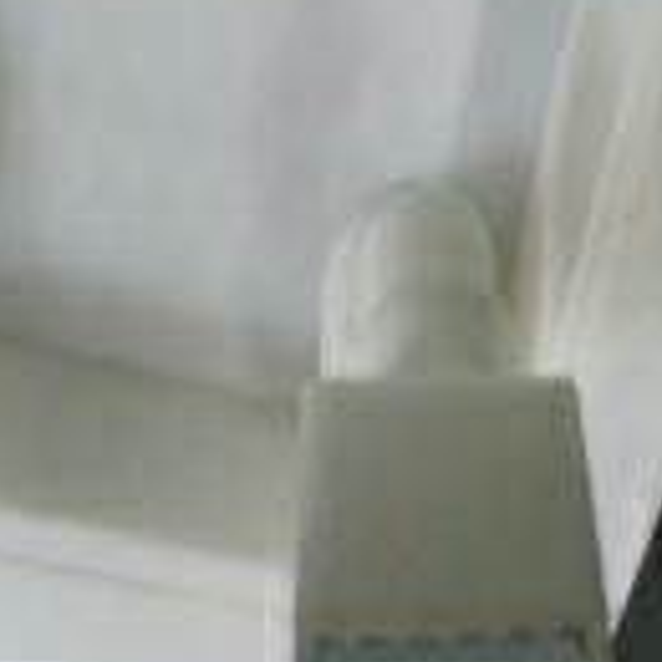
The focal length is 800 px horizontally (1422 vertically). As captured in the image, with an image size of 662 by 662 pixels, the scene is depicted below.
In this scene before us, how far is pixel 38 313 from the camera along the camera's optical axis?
0.161 metres

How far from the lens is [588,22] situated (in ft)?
0.422

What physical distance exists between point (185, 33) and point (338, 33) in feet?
0.085

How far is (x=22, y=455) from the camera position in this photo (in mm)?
151

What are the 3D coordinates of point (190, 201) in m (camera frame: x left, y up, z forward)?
(0.026, 0.013, 0.153)

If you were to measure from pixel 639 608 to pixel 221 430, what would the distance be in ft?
0.347

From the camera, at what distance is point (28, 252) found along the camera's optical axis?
0.515 ft

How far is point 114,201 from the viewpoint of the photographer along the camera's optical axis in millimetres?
153

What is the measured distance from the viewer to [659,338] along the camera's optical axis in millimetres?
128

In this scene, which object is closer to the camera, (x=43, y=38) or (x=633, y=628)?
(x=43, y=38)

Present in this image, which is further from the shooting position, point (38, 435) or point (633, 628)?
point (633, 628)

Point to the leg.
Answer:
(450, 486)

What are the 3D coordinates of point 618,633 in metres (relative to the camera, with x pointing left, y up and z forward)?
(-0.072, -0.043, 0.195)

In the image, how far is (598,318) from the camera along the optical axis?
127mm

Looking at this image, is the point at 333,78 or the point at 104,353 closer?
the point at 333,78

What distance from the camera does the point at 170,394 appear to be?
16.3 centimetres

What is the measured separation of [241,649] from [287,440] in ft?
0.081
